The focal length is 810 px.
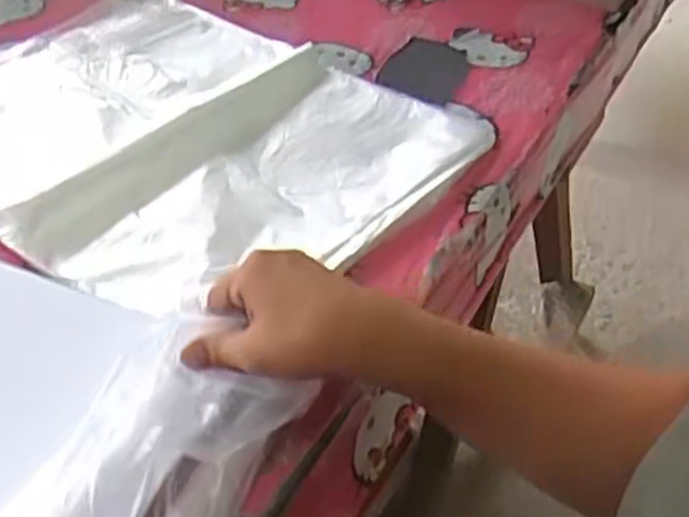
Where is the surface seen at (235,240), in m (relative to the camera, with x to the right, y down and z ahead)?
(-0.074, -0.012, 0.551)

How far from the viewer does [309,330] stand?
1.283 feet

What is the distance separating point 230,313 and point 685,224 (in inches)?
66.35

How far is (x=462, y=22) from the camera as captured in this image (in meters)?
0.790

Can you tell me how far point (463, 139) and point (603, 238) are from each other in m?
1.285

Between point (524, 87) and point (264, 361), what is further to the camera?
point (524, 87)

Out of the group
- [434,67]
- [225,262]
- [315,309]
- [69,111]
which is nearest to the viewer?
[315,309]

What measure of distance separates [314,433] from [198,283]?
0.132m

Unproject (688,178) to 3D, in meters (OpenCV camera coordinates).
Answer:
(0.877, -0.204, 2.098)

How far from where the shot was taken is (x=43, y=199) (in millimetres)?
554

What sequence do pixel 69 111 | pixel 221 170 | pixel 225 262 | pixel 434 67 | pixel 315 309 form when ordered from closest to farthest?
pixel 315 309, pixel 225 262, pixel 221 170, pixel 69 111, pixel 434 67

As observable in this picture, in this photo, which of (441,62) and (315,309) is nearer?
(315,309)

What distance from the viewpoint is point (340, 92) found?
27.36 inches

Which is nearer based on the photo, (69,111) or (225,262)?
(225,262)

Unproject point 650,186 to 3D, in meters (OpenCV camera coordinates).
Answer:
(0.749, -0.176, 2.011)

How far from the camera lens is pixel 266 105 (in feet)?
2.242

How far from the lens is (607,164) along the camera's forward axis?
2057 millimetres

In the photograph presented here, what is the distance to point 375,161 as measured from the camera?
2.040 ft

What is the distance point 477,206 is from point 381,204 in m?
0.071

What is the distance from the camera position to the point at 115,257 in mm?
538

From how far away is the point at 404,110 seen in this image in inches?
26.28

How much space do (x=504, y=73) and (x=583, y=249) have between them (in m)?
1.144

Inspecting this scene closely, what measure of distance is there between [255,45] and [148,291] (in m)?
0.344
